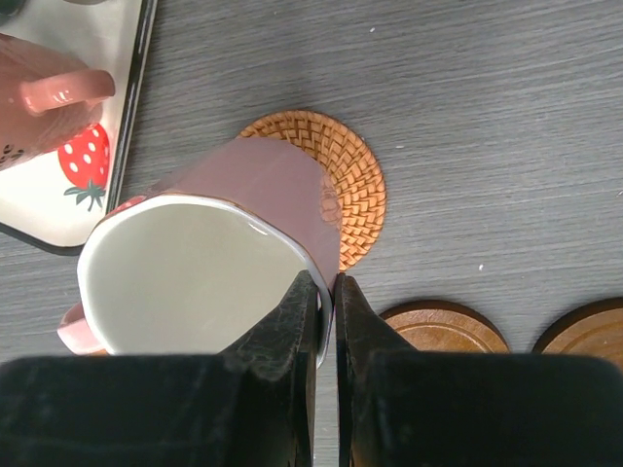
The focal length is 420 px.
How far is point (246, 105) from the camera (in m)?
0.249
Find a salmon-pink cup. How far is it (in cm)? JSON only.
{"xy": [12, 96], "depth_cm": 18.1}
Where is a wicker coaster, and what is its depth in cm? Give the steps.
Pixel: (307, 128)
Endpoints: (281, 112), (376, 237)
Apparent size = √((376 - 281)² + (237 - 112)²) = 157 px
True size ≈ 9.3 cm
Distance = focal length × true size / apparent size = 420 × 9.3 / 157 = 24.9 cm
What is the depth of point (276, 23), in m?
0.230
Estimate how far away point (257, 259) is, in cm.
19.1
